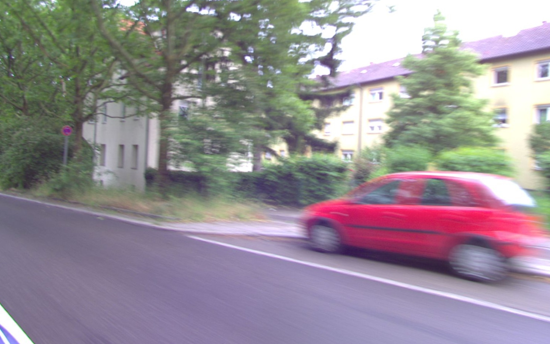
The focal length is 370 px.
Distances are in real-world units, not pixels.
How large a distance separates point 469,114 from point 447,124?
79 cm

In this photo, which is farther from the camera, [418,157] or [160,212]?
[418,157]

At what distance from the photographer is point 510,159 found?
34.3ft

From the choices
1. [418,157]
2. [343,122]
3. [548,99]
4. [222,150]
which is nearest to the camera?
[222,150]

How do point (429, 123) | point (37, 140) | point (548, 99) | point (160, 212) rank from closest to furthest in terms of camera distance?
point (160, 212), point (429, 123), point (37, 140), point (548, 99)

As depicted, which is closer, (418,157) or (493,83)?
(418,157)

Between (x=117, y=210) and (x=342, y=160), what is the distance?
338 inches

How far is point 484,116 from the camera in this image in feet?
48.7

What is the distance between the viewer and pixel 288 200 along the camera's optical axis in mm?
17943

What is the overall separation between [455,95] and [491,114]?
1825mm

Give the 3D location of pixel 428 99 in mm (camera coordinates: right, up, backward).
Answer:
(6420, 2927, -14929)

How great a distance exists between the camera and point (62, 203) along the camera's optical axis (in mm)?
14637

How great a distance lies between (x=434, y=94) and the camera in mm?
15131

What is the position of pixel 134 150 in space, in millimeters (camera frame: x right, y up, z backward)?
(-9379, 1440, -25367)

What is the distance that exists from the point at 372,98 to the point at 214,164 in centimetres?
2725

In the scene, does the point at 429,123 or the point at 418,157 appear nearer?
the point at 418,157

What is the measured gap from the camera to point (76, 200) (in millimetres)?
14373

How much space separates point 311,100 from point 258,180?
5434 mm

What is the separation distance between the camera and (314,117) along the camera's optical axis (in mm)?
15097

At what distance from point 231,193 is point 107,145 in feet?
65.1

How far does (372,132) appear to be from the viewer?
33.2 m

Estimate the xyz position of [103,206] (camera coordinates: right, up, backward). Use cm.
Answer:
(-551, -106, -1230)

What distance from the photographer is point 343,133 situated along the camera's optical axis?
36192 mm
